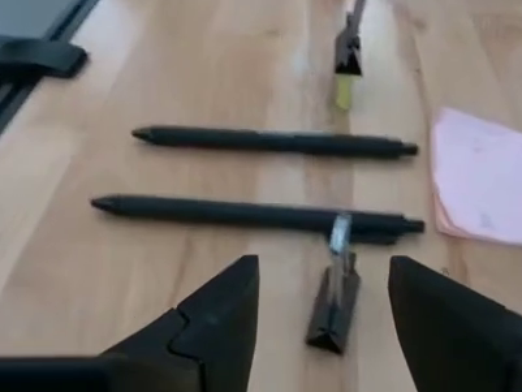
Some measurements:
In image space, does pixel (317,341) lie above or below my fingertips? below
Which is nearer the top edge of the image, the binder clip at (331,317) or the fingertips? the fingertips
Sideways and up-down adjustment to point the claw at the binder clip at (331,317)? right by 0.7 centimeters, down by 3.9 centimeters
